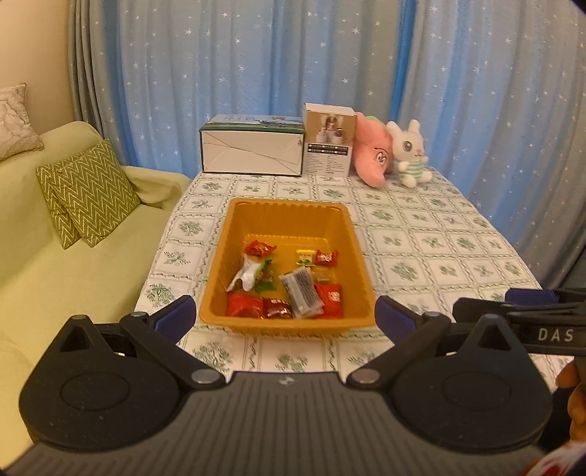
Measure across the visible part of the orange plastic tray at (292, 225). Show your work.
Real size: about 21.2 cm
Opposite edges: (212, 265), (365, 268)
Size in pixels = sqrt((365 - 212)^2 + (268 - 265)^2) = 153 px
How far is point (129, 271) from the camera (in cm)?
86.4
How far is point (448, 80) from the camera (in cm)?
71.1
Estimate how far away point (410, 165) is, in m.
0.702
